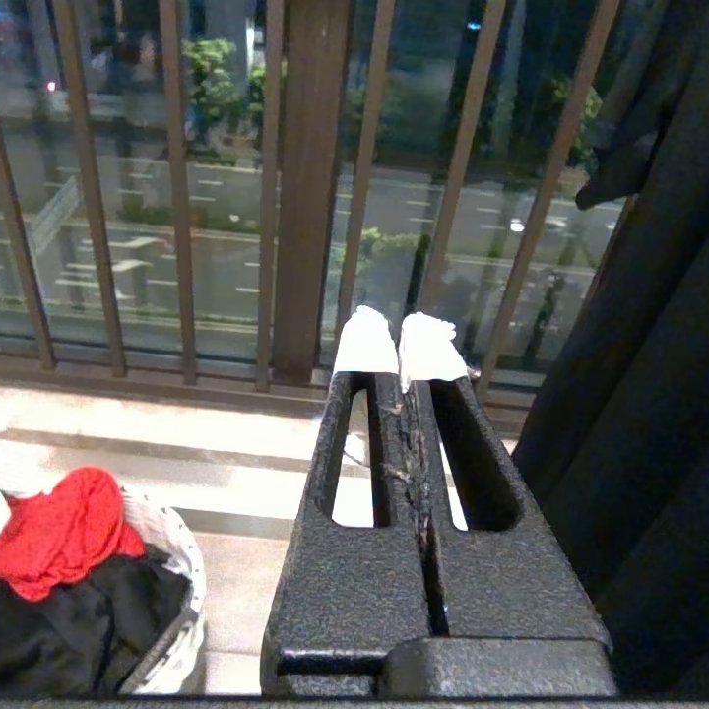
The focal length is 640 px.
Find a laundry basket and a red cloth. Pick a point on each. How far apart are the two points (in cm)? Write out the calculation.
Laundry basket: at (168, 676), depth ~ 77.0 cm
Red cloth: at (64, 533), depth ~ 84.1 cm
Difference in the image plane ~ 21.8 cm
Depth difference = 84.1 - 77.0 = 7.1 cm
Total distance = sqrt(difference in the image plane**2 + depth difference**2) = sqrt(21.8**2 + 7.1**2) = 22.9 cm
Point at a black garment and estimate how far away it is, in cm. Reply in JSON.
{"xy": [59, 646], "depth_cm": 80.1}
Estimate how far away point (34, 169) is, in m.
0.950
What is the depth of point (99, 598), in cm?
83.8
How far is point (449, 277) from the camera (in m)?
1.002
